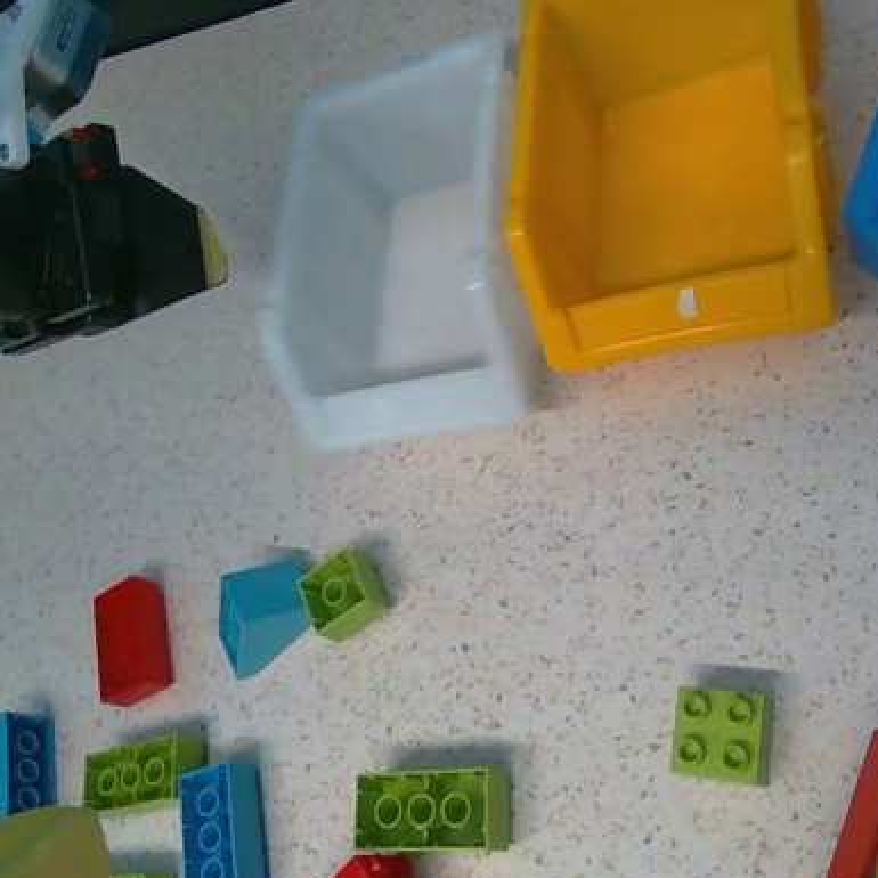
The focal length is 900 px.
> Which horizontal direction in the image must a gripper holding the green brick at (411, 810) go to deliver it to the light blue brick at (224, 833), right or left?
Left
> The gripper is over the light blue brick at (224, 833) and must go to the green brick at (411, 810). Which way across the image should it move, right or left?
Right
